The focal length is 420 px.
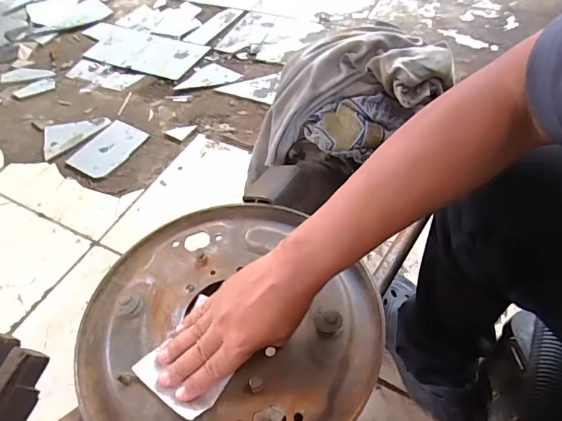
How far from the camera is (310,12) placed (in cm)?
140.3

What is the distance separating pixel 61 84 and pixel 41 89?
58 mm

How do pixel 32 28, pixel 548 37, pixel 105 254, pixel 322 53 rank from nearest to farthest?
pixel 548 37, pixel 322 53, pixel 105 254, pixel 32 28

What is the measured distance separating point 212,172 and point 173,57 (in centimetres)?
48.9

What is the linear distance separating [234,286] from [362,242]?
0.120 meters

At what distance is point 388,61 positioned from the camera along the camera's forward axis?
0.505m

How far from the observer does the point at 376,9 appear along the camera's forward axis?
54.51 inches

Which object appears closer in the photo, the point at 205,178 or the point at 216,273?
the point at 216,273

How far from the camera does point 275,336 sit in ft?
1.154

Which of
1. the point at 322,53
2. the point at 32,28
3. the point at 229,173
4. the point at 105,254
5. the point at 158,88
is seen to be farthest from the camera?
the point at 32,28

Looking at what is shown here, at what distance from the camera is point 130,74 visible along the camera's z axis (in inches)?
51.27

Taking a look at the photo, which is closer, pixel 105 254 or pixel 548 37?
pixel 548 37

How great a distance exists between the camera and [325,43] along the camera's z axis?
1.781ft

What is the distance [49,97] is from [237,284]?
1.148 m

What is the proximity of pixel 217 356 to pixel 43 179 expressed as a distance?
0.886 m

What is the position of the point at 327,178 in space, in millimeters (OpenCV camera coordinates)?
(65, -42, 584)

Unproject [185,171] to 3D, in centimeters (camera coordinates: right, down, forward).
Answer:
(-23.8, -9.3, 105.6)

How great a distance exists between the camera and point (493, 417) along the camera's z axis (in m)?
0.606

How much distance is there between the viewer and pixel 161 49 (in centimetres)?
136.5

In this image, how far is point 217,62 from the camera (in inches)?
51.78

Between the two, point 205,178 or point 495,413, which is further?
point 205,178

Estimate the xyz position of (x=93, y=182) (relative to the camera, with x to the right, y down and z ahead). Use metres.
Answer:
(-0.457, -0.064, 1.036)

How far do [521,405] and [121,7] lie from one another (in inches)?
64.92
